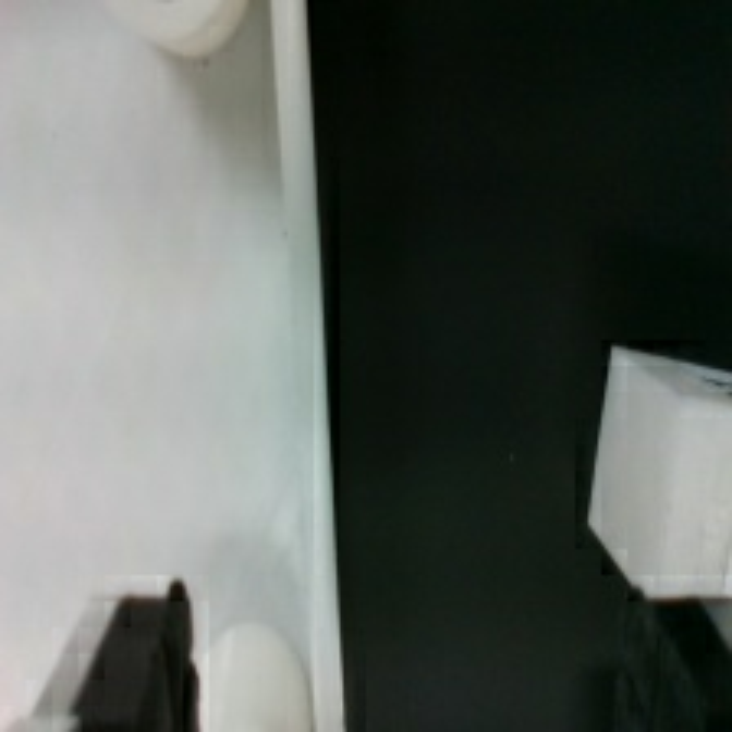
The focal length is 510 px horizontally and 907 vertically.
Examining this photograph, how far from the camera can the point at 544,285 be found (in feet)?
0.463

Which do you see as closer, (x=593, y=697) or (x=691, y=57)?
(x=691, y=57)

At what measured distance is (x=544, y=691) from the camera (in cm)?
15.8

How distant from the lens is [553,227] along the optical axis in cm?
13.9

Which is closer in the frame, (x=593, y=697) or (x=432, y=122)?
(x=432, y=122)

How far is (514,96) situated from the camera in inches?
5.25

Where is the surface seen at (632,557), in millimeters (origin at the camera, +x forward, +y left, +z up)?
(132, -66, -28)

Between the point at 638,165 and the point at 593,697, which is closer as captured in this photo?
the point at 638,165

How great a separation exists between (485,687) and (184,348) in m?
0.103

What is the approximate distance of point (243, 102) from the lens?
0.124m

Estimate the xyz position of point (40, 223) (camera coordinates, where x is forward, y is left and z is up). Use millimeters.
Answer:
(123, 78, 18)

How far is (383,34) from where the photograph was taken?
0.128 m

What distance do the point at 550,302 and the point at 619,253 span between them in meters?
0.020

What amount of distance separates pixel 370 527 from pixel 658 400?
75mm

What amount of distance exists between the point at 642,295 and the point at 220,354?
11.5 centimetres

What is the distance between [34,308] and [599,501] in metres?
0.152

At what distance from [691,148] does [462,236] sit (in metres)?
0.064

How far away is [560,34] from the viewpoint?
133mm

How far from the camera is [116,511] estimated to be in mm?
135

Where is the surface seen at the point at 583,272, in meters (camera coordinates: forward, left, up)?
(0.142, -0.058, 0.013)

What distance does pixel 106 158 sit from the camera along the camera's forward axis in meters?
0.123
